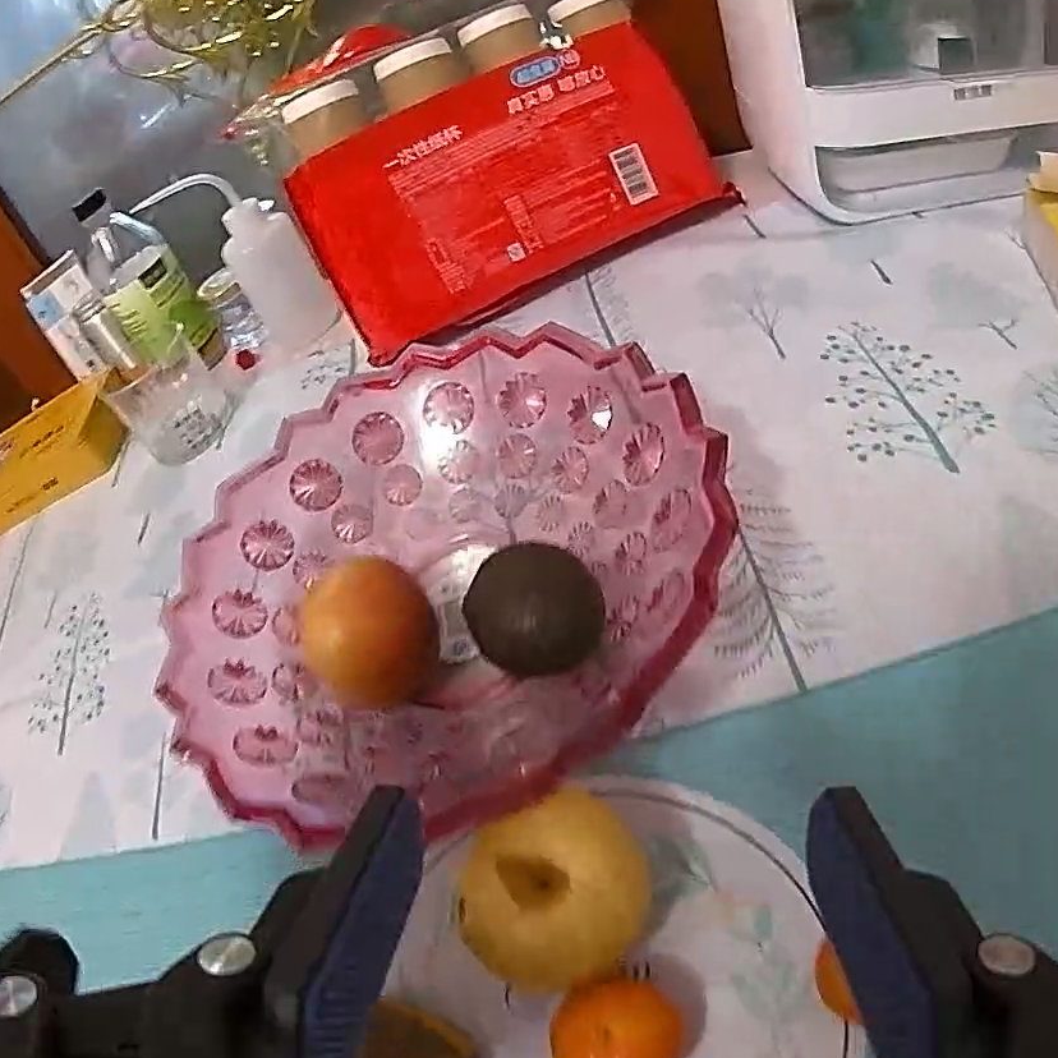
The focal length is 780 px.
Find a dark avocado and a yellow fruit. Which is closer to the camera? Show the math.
Dark avocado: pixel (536, 601), depth ~ 30.3 cm
Yellow fruit: pixel (557, 889), depth ~ 24.3 cm
Comparison: 24.3 < 30.3
Answer: yellow fruit
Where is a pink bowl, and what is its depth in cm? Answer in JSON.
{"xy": [479, 446], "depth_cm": 41.1}
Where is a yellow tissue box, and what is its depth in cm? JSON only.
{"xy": [60, 446], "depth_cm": 53.4}
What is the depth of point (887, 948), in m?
0.078
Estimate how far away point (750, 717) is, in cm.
31.8
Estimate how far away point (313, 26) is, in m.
0.480
